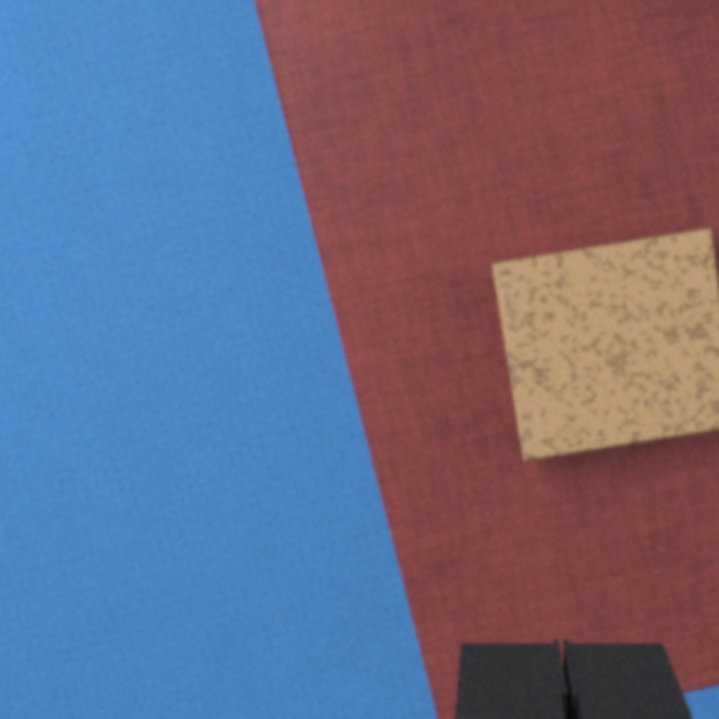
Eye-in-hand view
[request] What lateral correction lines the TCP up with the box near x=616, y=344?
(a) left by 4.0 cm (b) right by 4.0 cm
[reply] b
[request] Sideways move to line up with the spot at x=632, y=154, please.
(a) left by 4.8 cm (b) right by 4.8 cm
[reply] b
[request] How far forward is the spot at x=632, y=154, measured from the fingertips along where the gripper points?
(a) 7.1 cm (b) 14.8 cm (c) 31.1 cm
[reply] c
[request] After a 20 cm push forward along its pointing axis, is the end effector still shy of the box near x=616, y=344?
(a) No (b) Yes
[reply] b
